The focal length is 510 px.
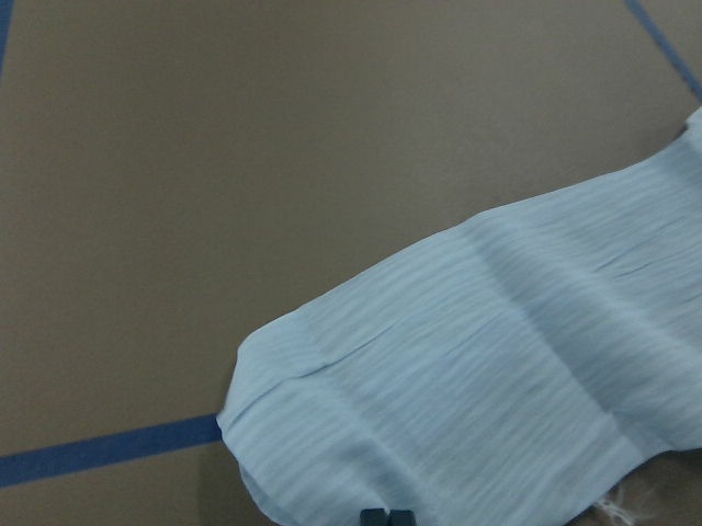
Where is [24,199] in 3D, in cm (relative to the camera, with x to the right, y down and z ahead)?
(-14.0, -2.8, 21.7)

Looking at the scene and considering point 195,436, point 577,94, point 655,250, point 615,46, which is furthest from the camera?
point 615,46

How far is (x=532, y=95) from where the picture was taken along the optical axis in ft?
0.96

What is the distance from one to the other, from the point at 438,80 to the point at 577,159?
88mm

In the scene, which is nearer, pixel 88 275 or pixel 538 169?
pixel 88 275

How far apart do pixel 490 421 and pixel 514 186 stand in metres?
0.12

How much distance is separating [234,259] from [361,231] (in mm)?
58

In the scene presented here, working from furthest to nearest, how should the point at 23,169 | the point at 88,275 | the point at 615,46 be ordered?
the point at 615,46, the point at 23,169, the point at 88,275

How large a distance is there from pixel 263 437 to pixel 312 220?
0.320ft

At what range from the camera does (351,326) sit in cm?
20.6

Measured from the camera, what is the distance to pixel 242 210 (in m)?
0.23

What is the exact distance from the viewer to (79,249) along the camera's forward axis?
209 mm

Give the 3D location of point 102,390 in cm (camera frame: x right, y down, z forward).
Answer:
(-8.9, 4.5, 18.2)

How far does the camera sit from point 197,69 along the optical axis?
27.0 centimetres

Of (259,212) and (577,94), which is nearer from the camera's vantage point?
(259,212)

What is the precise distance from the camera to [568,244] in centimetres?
24.1

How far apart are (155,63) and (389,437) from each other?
0.730ft

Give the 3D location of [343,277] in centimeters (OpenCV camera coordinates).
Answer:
(-0.3, 0.5, 21.8)

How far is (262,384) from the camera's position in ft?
0.61

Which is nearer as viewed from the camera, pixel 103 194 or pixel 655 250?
pixel 103 194

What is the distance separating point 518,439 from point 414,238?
0.10 metres

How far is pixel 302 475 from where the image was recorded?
17.0 cm

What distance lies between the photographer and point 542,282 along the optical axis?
0.748 ft
